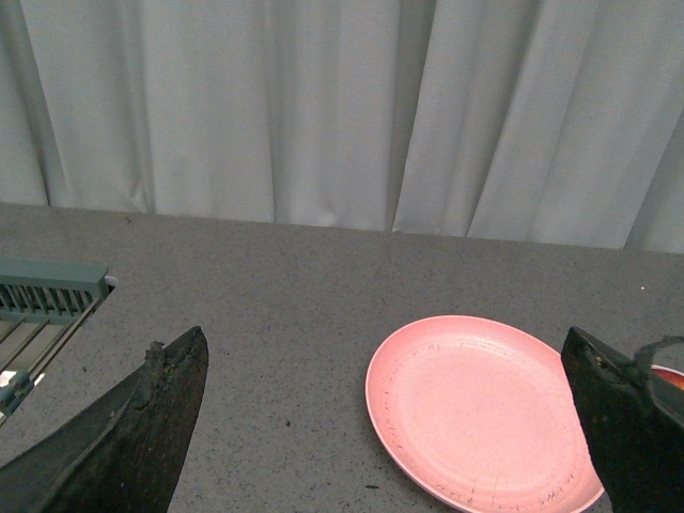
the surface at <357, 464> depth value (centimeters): 36.6
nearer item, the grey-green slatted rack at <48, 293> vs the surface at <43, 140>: grey-green slatted rack at <48, 293>
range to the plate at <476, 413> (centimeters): 41.0
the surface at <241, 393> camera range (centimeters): 42.3
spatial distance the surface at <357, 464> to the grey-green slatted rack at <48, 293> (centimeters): 47.6
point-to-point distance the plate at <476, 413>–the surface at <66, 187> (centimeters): 71.6
